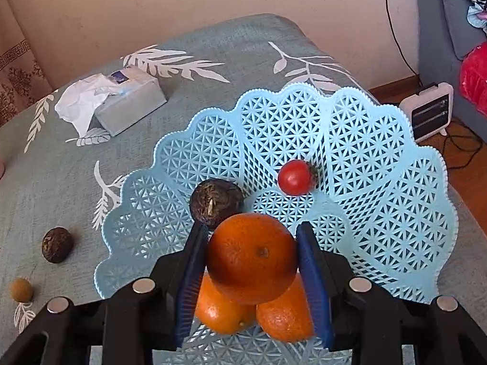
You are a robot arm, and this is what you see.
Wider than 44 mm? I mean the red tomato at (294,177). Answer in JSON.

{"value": false}

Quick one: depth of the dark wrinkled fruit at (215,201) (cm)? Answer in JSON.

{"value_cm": 20.4}

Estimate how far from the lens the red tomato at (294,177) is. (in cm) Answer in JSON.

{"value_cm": 20.4}

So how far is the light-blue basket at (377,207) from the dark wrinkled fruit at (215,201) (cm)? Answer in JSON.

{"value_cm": 11.0}

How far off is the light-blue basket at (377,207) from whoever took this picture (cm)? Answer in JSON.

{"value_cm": 17.4}

